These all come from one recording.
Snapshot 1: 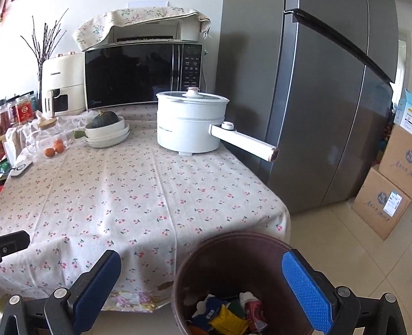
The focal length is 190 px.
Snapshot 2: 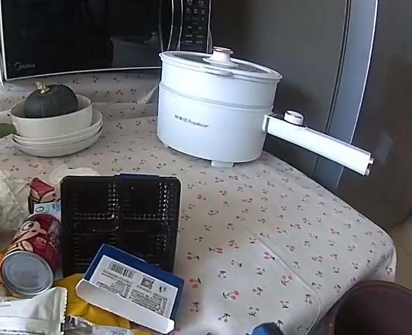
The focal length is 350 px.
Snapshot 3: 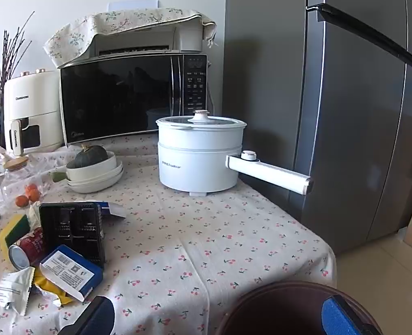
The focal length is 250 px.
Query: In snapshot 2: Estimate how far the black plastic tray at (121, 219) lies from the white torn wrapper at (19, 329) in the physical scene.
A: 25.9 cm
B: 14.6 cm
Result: B
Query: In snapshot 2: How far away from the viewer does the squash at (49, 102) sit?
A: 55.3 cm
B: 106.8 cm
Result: A
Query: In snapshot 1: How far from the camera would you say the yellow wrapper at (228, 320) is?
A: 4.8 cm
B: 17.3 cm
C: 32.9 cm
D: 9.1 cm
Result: C
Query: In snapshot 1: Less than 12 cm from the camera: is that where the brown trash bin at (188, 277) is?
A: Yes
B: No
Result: B
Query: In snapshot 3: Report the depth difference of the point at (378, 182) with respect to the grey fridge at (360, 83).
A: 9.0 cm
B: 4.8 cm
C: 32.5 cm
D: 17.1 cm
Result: D
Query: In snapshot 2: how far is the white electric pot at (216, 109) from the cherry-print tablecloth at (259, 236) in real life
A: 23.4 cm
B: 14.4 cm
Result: A
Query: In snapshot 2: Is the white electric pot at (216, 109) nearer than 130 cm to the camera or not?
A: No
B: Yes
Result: B
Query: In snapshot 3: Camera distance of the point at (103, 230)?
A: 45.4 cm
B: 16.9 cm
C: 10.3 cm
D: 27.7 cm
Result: A
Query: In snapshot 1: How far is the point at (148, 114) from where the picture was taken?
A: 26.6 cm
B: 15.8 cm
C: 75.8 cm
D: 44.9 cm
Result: C
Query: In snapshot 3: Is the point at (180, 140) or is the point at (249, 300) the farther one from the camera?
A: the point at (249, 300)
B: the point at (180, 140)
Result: B
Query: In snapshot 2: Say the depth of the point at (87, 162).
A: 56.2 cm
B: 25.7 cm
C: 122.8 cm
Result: A
